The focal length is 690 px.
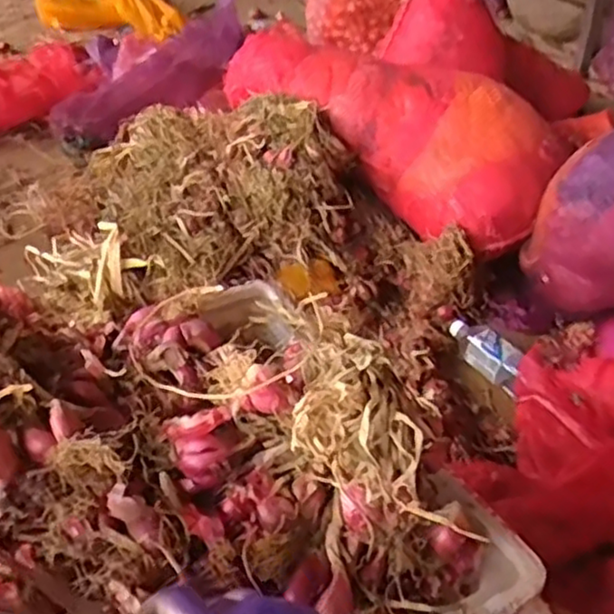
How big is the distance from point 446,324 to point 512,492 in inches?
19.28

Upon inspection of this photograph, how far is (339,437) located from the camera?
16.88 inches

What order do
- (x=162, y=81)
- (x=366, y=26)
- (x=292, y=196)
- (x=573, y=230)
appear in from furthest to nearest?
(x=366, y=26) > (x=162, y=81) > (x=292, y=196) > (x=573, y=230)

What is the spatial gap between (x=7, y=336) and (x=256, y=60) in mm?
1172

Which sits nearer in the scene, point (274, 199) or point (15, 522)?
point (15, 522)

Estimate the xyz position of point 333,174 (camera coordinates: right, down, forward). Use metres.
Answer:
(0.052, -0.258, 1.333)

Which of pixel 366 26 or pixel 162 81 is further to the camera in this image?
pixel 366 26

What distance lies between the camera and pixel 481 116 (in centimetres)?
130.6

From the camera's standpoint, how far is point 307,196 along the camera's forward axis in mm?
1303

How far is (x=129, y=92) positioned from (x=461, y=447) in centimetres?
123.0

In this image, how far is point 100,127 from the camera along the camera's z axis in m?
1.72

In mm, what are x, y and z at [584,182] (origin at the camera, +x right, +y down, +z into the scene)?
(468, -210, 1158)

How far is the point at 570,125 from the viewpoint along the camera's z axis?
5.310ft

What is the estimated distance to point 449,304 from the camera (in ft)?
4.21

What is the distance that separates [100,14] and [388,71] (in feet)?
4.75

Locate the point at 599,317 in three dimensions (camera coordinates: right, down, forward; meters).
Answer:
(0.558, 0.020, 1.312)

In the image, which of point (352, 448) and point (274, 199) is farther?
point (274, 199)

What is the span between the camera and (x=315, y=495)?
464mm

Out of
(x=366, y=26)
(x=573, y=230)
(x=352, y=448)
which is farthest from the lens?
(x=366, y=26)

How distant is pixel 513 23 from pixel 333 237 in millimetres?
1688

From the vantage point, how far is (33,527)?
46.0 centimetres

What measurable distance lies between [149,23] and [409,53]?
47.32 inches

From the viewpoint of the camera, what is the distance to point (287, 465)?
485 mm
